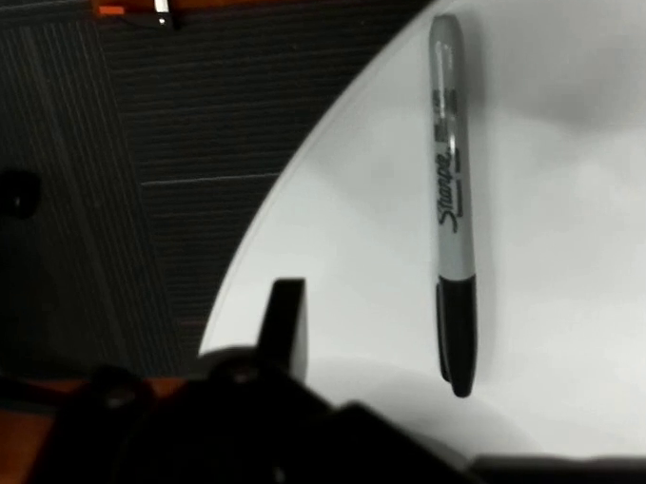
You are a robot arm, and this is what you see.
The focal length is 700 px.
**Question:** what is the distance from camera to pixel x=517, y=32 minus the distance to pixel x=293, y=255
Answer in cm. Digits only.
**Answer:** -5.2

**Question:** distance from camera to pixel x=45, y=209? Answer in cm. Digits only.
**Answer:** 112.3

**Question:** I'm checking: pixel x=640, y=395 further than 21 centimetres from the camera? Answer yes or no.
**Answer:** yes

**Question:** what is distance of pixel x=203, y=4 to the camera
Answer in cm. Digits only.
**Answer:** 93.5

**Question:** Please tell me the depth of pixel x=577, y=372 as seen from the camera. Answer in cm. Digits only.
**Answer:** 26.9

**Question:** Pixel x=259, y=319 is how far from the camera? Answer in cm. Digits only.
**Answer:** 28.5

